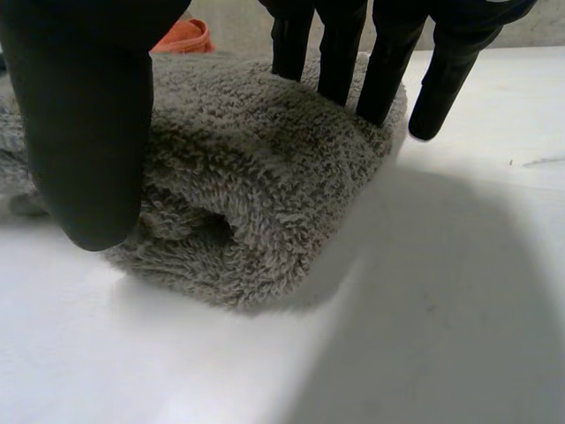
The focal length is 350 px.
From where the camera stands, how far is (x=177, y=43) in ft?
1.38

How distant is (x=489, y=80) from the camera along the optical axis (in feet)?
1.06

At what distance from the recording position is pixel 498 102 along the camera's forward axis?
0.26 m

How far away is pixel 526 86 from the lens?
29.4 centimetres

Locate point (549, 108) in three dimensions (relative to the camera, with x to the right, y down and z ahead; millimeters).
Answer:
(185, -69, 236)

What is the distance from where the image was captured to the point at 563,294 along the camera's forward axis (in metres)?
0.12

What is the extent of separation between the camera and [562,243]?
13.4 cm

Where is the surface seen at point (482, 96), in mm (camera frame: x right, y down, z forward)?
(163, -90, 276)

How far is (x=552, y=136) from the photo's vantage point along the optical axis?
0.623 ft

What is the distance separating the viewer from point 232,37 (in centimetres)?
82.5

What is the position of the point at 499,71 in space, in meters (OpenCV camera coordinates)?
(0.232, -0.146, 0.363)

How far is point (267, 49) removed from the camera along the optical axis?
79.0 centimetres

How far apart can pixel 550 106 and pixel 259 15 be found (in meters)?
0.68
